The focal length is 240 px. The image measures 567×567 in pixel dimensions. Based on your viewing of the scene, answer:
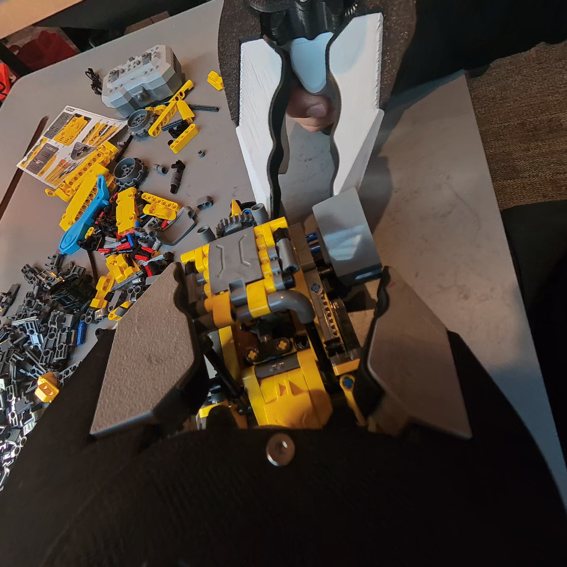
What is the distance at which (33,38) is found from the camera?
1643mm

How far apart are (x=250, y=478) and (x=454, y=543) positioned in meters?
0.04

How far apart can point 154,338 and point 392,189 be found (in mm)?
197

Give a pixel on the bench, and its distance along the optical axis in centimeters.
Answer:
(429,245), 17.1 centimeters

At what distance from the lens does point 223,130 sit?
27.0 centimetres

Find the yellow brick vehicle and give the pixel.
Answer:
(270, 306)

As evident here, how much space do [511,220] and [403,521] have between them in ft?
1.16

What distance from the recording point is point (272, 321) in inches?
4.87

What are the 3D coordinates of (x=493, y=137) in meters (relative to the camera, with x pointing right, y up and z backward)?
(0.781, 0.541, -0.883)

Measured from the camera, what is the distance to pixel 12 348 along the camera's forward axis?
0.24m

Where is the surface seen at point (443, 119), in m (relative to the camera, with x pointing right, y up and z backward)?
(0.134, 0.137, -0.199)

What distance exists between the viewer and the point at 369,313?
0.17 metres

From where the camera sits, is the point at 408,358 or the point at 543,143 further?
the point at 543,143

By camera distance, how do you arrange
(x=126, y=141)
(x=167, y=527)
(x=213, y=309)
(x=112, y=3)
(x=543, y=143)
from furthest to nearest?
(x=543, y=143), (x=112, y=3), (x=126, y=141), (x=213, y=309), (x=167, y=527)

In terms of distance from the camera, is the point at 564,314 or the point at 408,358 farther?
the point at 564,314

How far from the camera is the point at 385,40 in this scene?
11.1 centimetres

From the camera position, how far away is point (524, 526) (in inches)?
1.70

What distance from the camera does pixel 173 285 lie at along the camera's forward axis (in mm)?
105

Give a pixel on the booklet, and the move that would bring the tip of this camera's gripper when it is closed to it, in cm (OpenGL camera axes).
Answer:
(66, 141), offset (-32.8, 19.9, -20.6)

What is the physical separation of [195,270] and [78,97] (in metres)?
0.51
